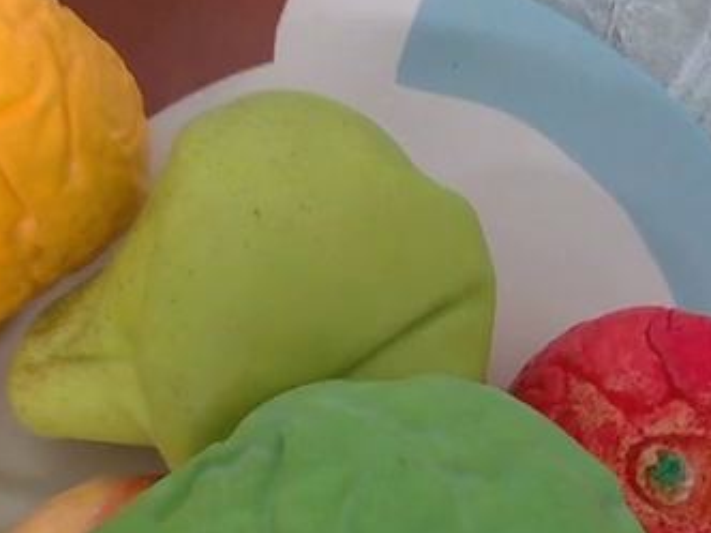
What's the camera depth reading for pixel (407, 281)? Tell me briefly.
Answer:
116 mm, roughly.
Depth reading at pixel (587, 168)? Tell me briefly.
Answer:
About 194 mm.
What's the length of the vector from pixel (478, 512) to pixel (153, 110)? Tell me briefly.
Answer:
approx 146 mm
is pixel (54, 204) further away than 270 mm from cam
Write 1 for yes and 0 for no.
Answer:
0
Camera-to-pixel (43, 354) range? Tell me briefly.
Answer:
Approximately 144 mm.
Does pixel (367, 264) lie farther from the camera than pixel (153, 110)? Write 1 for yes and 0 for no.
Answer:
0
